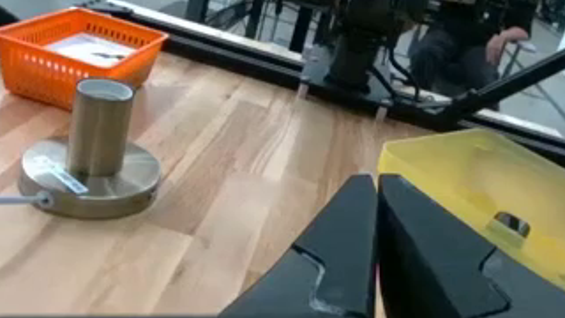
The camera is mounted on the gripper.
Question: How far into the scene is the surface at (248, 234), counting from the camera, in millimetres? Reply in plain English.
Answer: The surface at (248, 234) sits 448 mm from the camera.

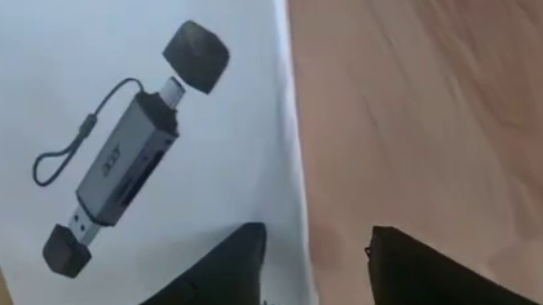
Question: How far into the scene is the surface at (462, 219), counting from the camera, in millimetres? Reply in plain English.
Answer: The surface at (462, 219) sits 88 mm from the camera.

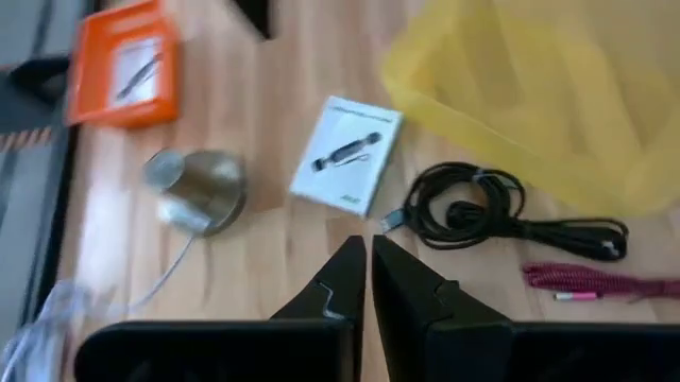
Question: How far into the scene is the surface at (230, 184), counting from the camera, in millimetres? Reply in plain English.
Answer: The surface at (230, 184) sits 373 mm from the camera.

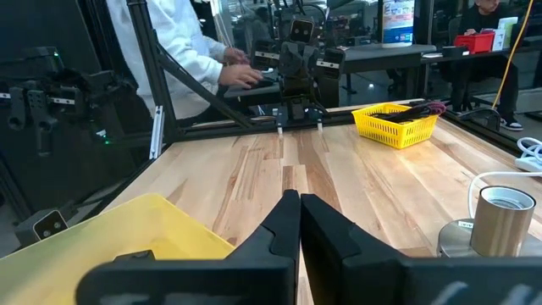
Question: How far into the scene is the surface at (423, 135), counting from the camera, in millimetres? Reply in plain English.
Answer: The surface at (423, 135) sits 583 mm from the camera.

